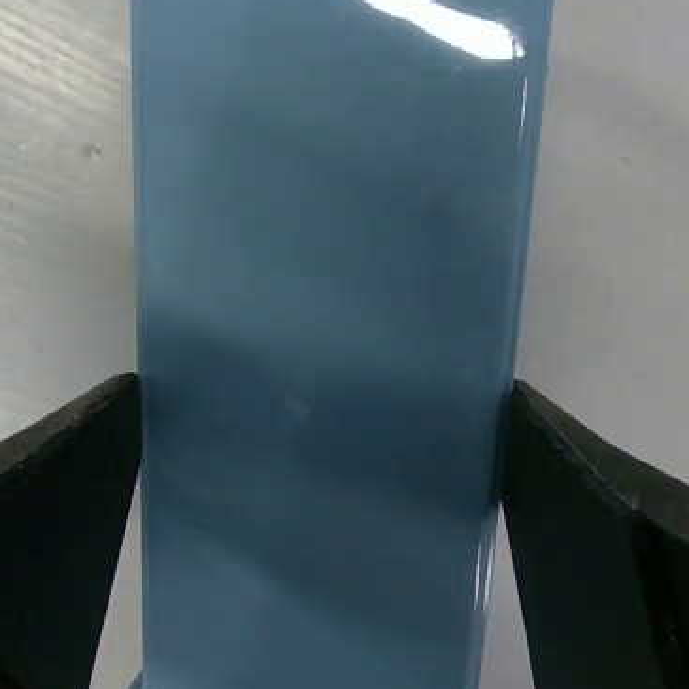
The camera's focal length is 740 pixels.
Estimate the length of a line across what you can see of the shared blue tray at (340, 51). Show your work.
Real span ≈ 7.0 cm
Opposite edges: (138, 322), (515, 329)
Span in pixels = sqrt((515 - 138)^2 + (329 - 322)^2) = 377 px
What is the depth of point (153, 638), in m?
0.153
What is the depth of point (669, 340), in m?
0.251
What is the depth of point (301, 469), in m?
0.140
